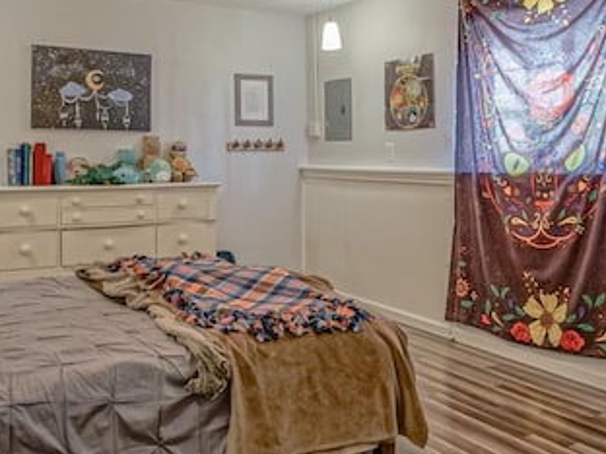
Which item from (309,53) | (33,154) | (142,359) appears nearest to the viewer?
(142,359)

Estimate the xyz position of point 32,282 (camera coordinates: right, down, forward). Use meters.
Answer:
(-1.31, 0.26, 3.15)

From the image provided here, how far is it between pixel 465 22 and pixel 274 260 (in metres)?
2.66

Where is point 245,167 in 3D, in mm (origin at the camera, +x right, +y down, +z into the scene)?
(-498, -515, 5639)

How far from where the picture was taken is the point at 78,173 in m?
4.63

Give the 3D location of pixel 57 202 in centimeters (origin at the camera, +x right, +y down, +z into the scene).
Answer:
(-164, -16, 431)

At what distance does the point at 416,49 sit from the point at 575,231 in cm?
177

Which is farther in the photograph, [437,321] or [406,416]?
[437,321]

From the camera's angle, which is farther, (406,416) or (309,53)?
(309,53)

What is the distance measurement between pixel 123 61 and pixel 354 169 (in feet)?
6.55

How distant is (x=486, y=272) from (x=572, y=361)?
679 millimetres

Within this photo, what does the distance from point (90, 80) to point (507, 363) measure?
3449mm

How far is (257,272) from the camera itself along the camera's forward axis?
299 centimetres

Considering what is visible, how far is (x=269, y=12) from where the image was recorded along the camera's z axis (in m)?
5.59

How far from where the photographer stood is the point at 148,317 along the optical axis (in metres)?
2.54

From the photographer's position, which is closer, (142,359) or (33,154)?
(142,359)

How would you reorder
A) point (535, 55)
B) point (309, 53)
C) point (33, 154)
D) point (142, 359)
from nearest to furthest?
1. point (142, 359)
2. point (535, 55)
3. point (33, 154)
4. point (309, 53)

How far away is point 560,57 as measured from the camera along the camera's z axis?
367 cm

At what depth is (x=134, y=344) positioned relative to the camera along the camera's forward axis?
2.20 meters

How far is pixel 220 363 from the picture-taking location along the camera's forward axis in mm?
2155

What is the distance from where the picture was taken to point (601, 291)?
3.58m

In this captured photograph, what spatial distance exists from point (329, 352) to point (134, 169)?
2891 millimetres

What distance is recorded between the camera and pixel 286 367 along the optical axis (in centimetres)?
229
